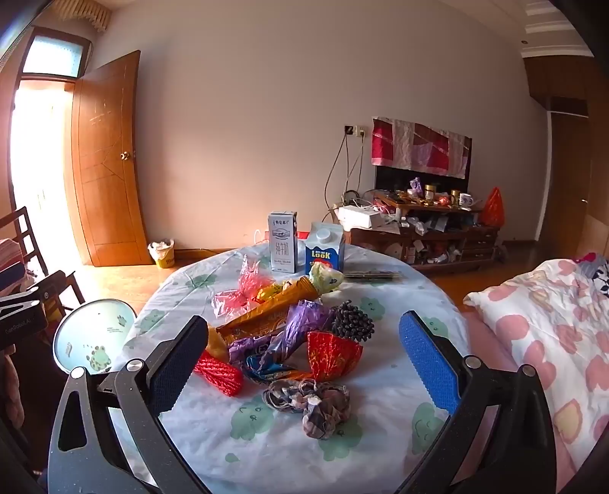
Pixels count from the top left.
depth reading for the spot at (306, 72): 1.4 m
the spot at (432, 263) z-depth: 1.6 m
camera distance difference the spot at (225, 81) vs the spot at (364, 357): 1.1 m
the spot at (422, 245) camera depth: 1.6 m
the spot at (118, 278) distance from viewpoint: 1.5 m
